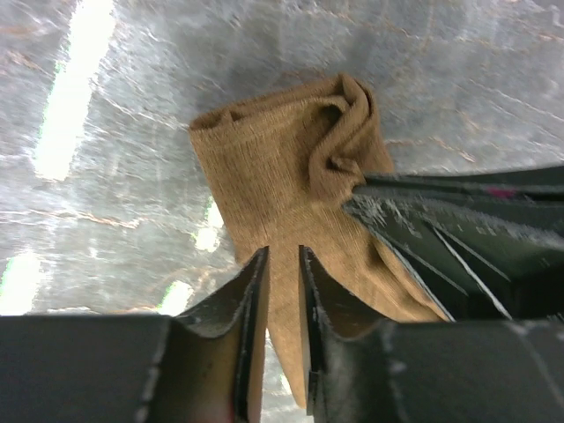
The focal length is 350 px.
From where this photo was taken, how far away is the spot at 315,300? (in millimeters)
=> Around 91 mm
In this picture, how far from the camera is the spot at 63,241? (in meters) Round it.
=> Around 0.16 m
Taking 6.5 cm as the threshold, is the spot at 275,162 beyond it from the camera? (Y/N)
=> Y
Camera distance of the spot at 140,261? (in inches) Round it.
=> Around 7 in
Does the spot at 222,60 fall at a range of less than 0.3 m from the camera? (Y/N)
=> Y
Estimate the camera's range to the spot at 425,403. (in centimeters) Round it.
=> Around 3 cm
